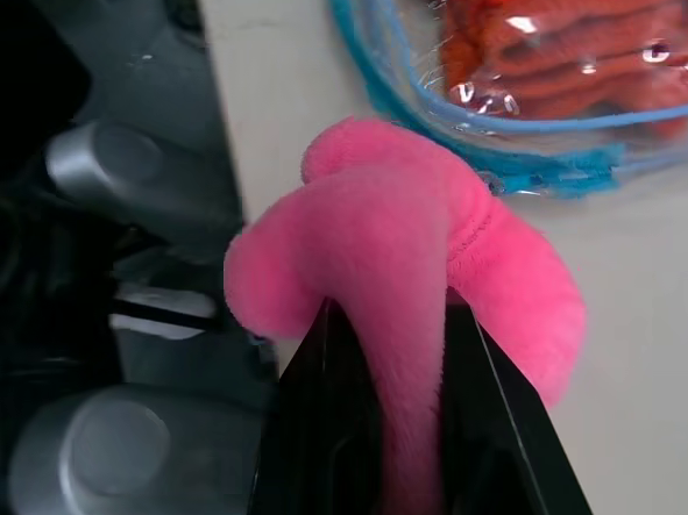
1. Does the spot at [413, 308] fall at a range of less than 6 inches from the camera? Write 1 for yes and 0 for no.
1
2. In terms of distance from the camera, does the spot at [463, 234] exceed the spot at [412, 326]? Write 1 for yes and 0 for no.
1
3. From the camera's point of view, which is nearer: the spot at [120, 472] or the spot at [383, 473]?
spot at [383, 473]
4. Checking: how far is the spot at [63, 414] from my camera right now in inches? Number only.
10.5
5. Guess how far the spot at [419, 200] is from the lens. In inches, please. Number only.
2.8
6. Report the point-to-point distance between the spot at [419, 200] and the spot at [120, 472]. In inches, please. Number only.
10.6
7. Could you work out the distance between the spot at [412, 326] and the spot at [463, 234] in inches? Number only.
1.5
